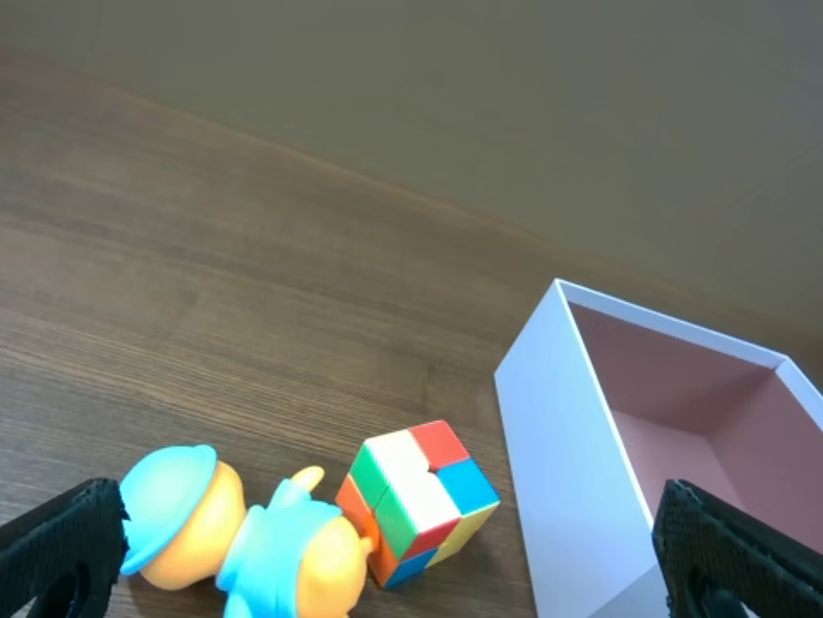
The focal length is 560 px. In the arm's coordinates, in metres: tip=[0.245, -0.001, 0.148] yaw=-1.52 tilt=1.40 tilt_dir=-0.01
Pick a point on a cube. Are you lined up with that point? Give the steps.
Cube: at (419, 498)
Spot straight below the gripper: below the image
Error right in the image ≈ 0.055 m
Error up in the image ≈ 0.087 m
Image right, in the arm's axes = (cos(yaw), sin(yaw)) = (cos(-1.52), sin(-1.52)) = (0.051, -0.999)
Image up, in the arm's axes = (-sin(yaw), cos(yaw)) = (0.999, 0.051)
Move = error right × image right + error up × image up = 0.055 × (0.051, -0.999) + 0.087 × (0.999, 0.051) = (0.090, -0.051) m
Goal = tip + move = (0.245, -0.001) + (0.090, -0.051) = (0.335, -0.052) m
Distance to move = √(0.090² + (-0.051)²) = 0.103 m
Lined up (within 0.02 m)? 0.103 ≥ 0.02, so no
